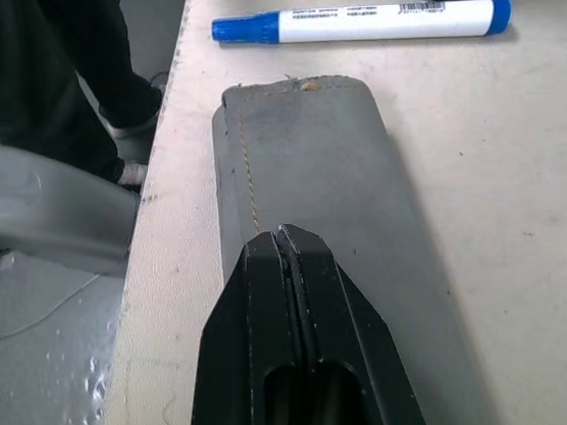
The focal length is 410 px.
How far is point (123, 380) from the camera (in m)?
0.13
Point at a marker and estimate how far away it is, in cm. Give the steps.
Position in the image: (475, 16)
Edges: (212, 30), (510, 16)
Span in the image = √((510 - 212)² + (30 - 16)²) = 298 px
True span ≈ 12.7 cm
Depth = focal length · true span / span in the image = 410 · 12.7 / 298 = 17.5 cm
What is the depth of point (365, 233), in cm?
11.2
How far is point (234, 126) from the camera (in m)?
0.13
